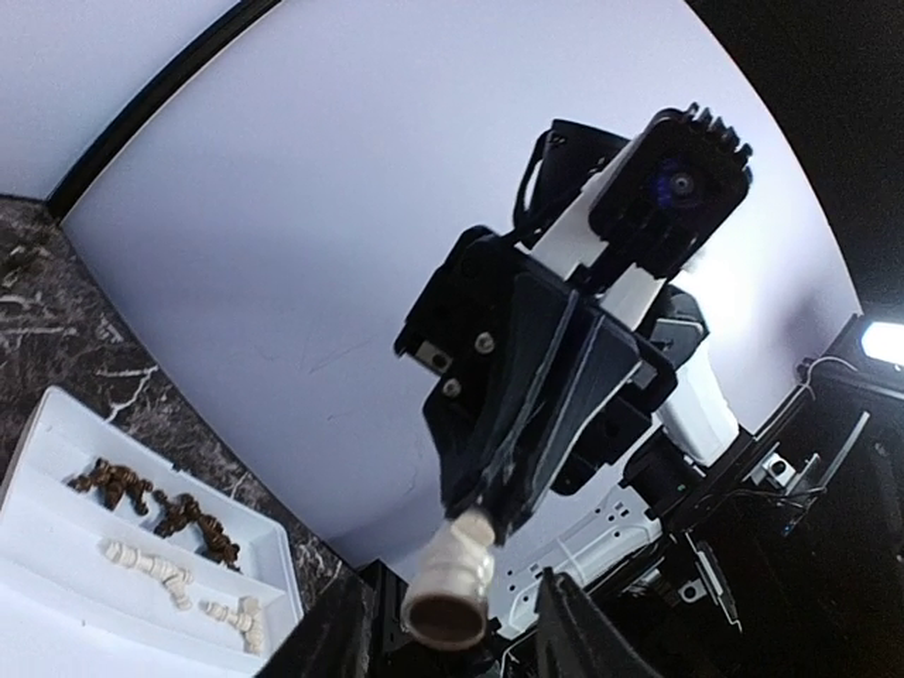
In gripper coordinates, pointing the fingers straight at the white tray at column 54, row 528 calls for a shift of 28.0 cm left and 13.9 cm down.
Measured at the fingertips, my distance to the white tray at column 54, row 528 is 33.2 cm.
